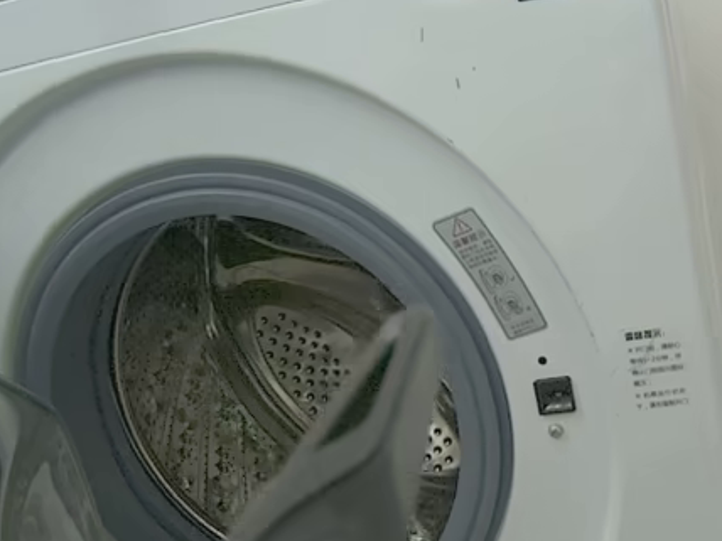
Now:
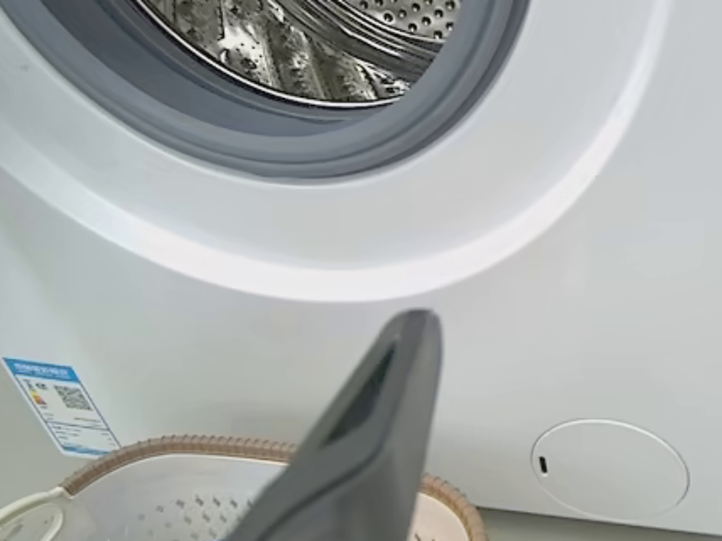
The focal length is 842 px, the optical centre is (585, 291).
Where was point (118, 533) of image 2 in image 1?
out of view
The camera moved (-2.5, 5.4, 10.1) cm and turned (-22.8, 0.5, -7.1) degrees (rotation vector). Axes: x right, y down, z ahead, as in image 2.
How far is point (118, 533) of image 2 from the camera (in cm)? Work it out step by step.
In image 1: out of view, so can't triangulate
Depth ≈ 57.0 cm
